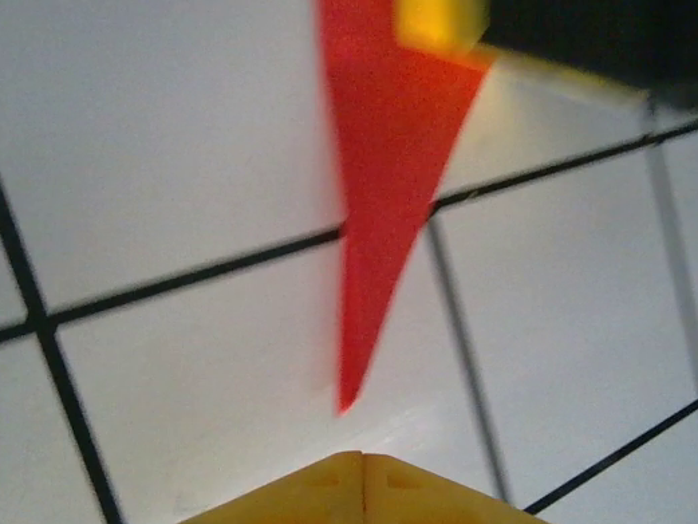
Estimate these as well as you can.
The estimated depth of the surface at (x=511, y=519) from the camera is 7 centimetres.
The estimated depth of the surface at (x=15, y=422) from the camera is 11 centimetres.
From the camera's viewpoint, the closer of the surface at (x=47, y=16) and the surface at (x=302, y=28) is the surface at (x=47, y=16).
